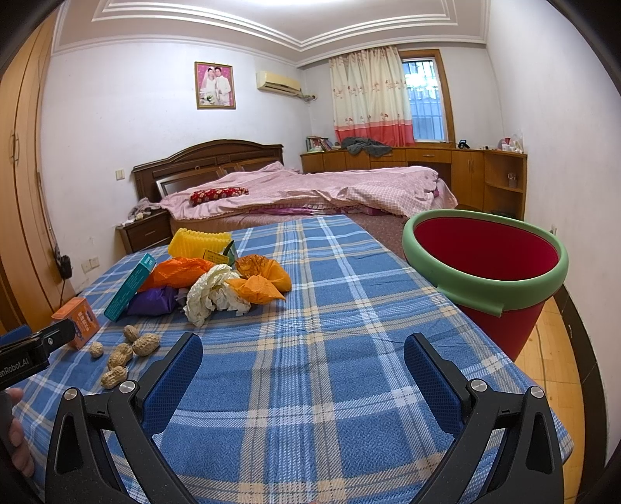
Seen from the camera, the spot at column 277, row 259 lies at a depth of 1 ft.
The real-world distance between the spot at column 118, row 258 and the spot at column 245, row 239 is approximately 7 ft.
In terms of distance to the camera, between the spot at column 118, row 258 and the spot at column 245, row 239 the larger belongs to the spot at column 118, row 258.
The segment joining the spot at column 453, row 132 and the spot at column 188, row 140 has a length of 11 ft.
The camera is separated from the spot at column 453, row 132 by 8 ft.
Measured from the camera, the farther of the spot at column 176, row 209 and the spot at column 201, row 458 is the spot at column 176, row 209.
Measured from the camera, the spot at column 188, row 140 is 7 ft away.
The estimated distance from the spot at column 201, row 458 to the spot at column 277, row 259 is 1 ft.
